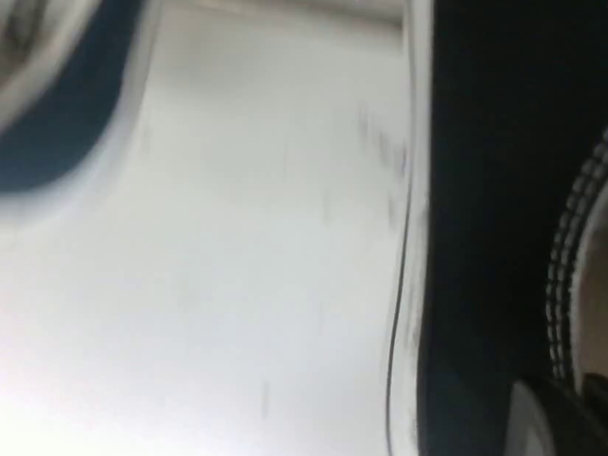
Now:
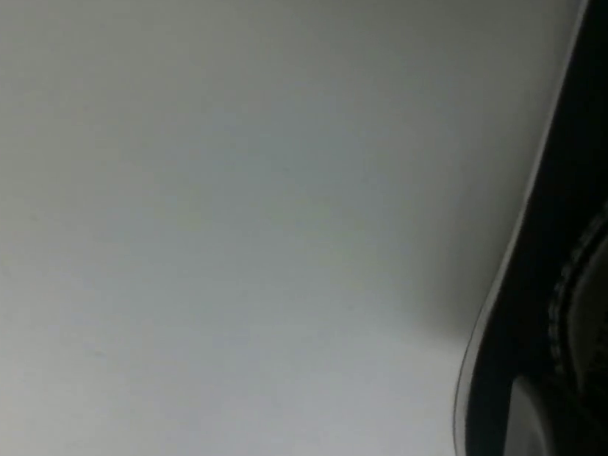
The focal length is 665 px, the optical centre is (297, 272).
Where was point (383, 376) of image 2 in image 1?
out of view
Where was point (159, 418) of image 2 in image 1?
out of view
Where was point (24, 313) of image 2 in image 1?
out of view
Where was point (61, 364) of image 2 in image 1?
out of view
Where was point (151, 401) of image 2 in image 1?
out of view
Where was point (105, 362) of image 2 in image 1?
out of view
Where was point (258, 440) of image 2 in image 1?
out of view
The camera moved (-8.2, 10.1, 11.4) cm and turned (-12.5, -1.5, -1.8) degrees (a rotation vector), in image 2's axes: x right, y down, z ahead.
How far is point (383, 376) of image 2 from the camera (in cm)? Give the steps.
Match in image 1: out of view, so can't triangulate
Depth by eye ~ 21.4 cm
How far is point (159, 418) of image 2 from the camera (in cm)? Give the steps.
Match in image 1: out of view, so can't triangulate
Depth by eye ~ 21.7 cm
